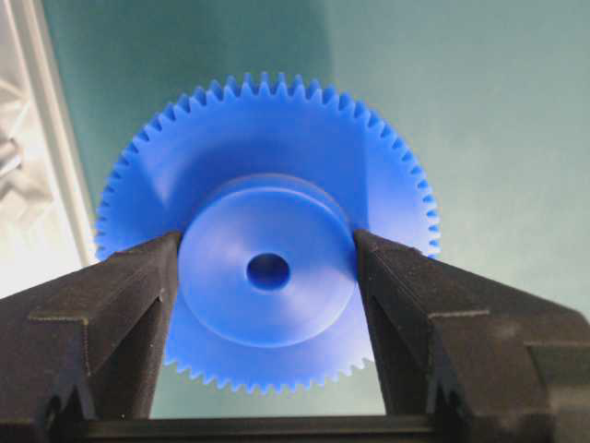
* **sensor-to-spot at column 122, row 141 distance (inches):** 9.4
* **camera distance the spot at column 527, row 55 minus the spot at column 456, row 317 (inches):** 5.1
* **the spot at column 334, row 127 ↔ the spot at column 385, row 162 distance (inches):** 0.7
* **3D distance between the spot at column 383, row 204 and the spot at column 263, row 263 (inches):** 1.5
* **camera-to-spot at column 263, row 263 distance (inches):** 6.5
